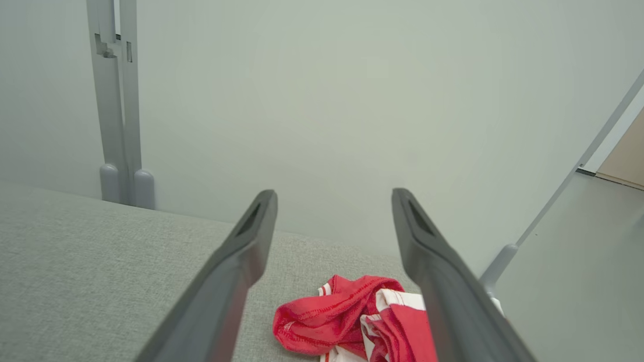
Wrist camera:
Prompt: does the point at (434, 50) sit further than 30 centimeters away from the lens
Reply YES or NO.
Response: YES

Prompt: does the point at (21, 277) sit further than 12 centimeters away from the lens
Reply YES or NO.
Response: YES

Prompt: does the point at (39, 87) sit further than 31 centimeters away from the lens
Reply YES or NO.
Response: YES

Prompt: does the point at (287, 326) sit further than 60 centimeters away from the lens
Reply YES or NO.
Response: NO

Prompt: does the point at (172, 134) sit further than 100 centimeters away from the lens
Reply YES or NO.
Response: NO

